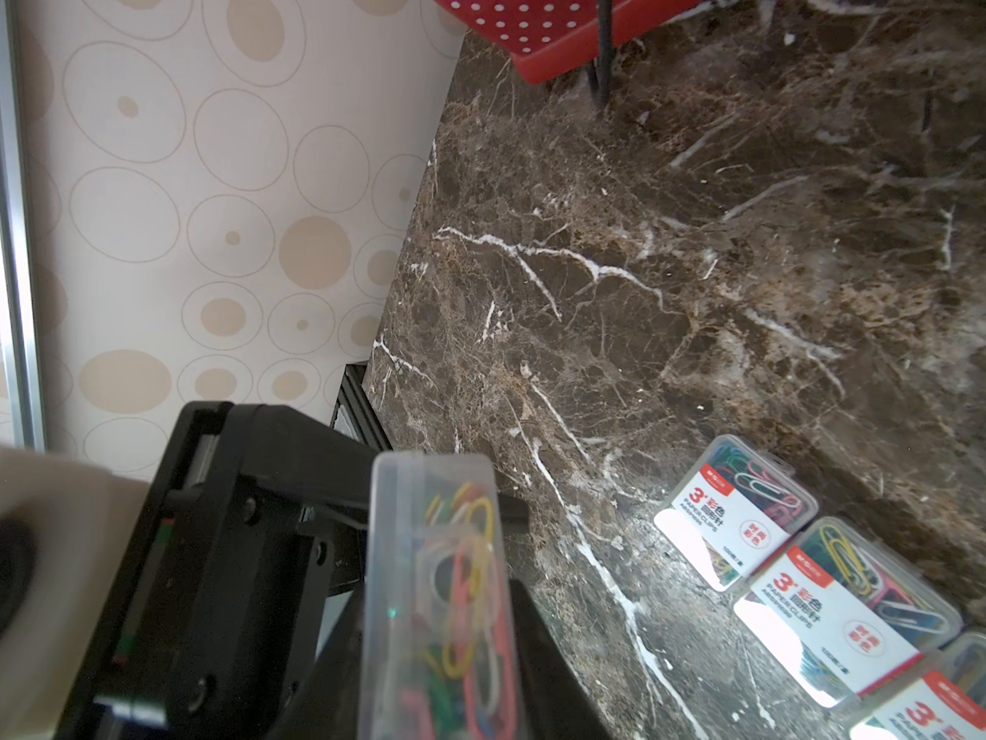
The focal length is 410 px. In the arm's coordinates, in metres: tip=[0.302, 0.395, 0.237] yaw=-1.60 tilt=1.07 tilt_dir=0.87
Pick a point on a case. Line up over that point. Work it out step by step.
Case: at (439, 608)
Going straight down, the gripper lands at: (766, 506)
Error right in the image ≈ 0.023 m (measured parallel to the ground, though from here the point appears left of the landing spot)
Error up in the image ≈ 0.011 m (measured parallel to the ground, though from here the point appears below the landing spot)
Image right, in the arm's axes = (cos(yaw), sin(yaw)) = (cos(-1.60), sin(-1.60)) = (-0.029, -1.000)
Image up, in the arm's axes = (-sin(yaw), cos(yaw)) = (1.000, -0.029)
Move = error right * image right + error up * image up = 0.023 * (-0.029, -1.000) + 0.011 * (1.000, -0.029) = (0.010, -0.023) m
Target = tip + move = (0.302, 0.395) + (0.010, -0.023) = (0.312, 0.372) m
Distance to move = sqrt(0.010^2 + (-0.023)^2) = 0.025 m
Lined up before the move (within 0.02 m)? 0.025 >= 0.02, so no
